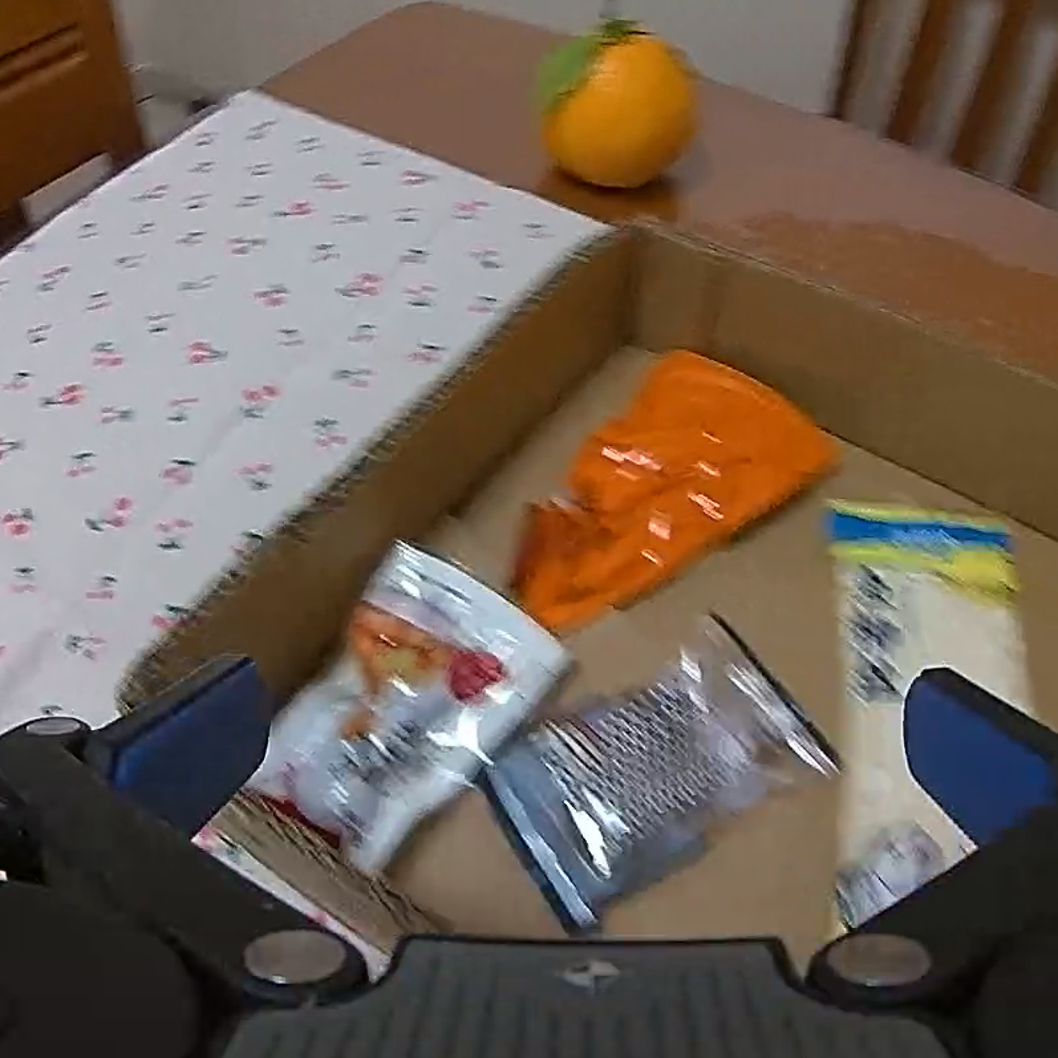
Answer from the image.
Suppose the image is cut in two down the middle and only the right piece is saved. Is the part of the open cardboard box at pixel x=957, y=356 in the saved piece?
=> yes
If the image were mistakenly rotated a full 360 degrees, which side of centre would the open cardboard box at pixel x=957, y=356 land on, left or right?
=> right
